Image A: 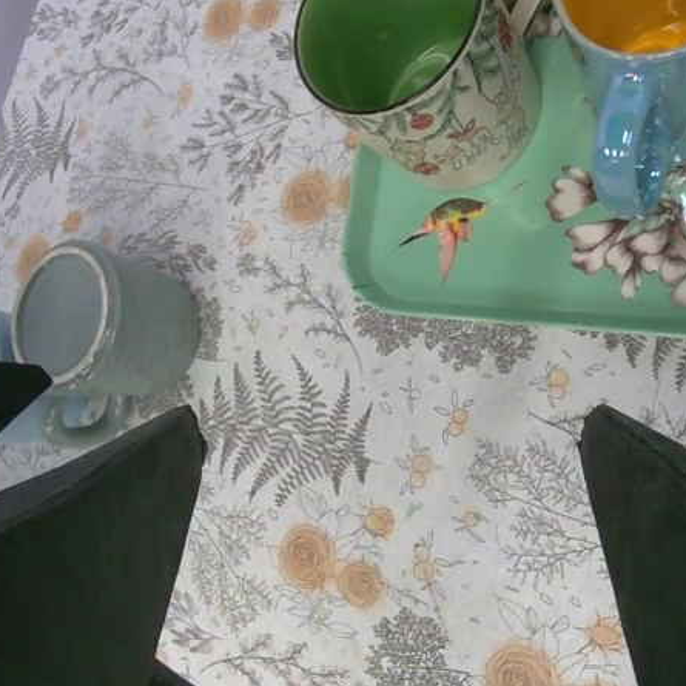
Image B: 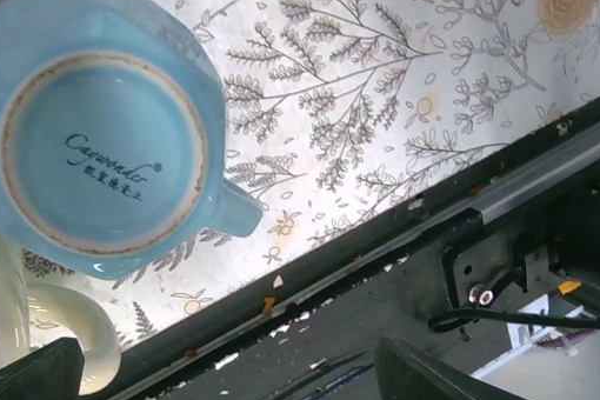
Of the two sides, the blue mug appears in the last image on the left.
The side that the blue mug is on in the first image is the right.
